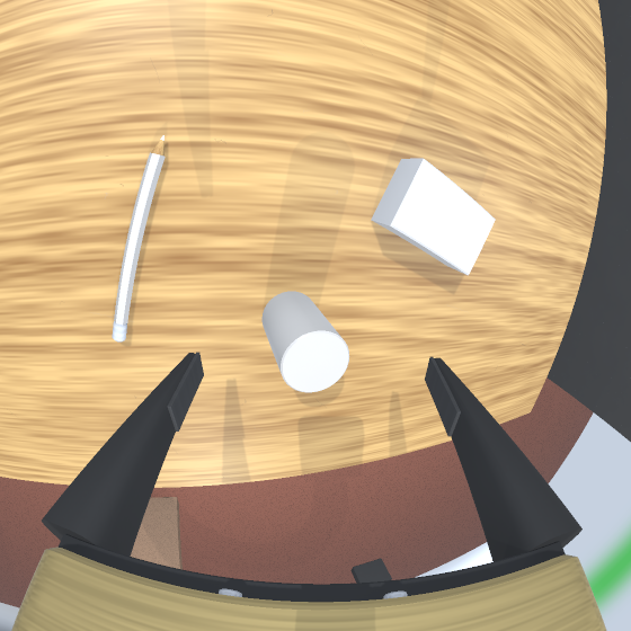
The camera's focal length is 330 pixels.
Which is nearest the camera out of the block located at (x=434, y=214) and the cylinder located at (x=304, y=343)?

cylinder

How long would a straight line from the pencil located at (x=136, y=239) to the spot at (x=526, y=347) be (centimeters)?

37.0

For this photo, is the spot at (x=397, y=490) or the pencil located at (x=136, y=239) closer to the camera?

pencil located at (x=136, y=239)

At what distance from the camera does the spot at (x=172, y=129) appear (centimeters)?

14.1

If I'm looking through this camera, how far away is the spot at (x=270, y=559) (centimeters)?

199.6

